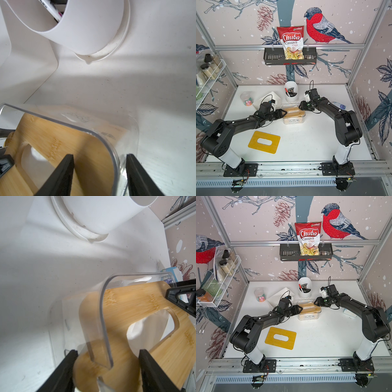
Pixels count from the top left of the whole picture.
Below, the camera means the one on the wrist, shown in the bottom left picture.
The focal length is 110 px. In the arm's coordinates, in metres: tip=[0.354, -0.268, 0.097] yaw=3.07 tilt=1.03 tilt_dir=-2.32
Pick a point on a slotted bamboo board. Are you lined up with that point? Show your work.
Slotted bamboo board: at (133, 300)
Spot straight below the gripper: (109, 354)
Offset right in the image ≈ 0.027 m
Offset up in the image ≈ 0.046 m
Image right, in the arm's axes = (cos(yaw), sin(yaw)) = (cos(3.07), sin(3.07)) = (-0.997, 0.072)
Image up, in the arm's axes = (-sin(yaw), cos(yaw)) = (-0.072, -0.997)
Move = offset right × image right + offset up × image up = 0.027 × (-0.997, 0.072) + 0.046 × (-0.072, -0.997) = (-0.030, -0.044) m
Goal = tip + move = (0.354, -0.268) + (-0.030, -0.044) = (0.324, -0.312) m
Length of the move = √((-0.030)² + (-0.044)²) = 0.053 m
Lined up (within 0.02 m)? 0.053 ≥ 0.02, so no
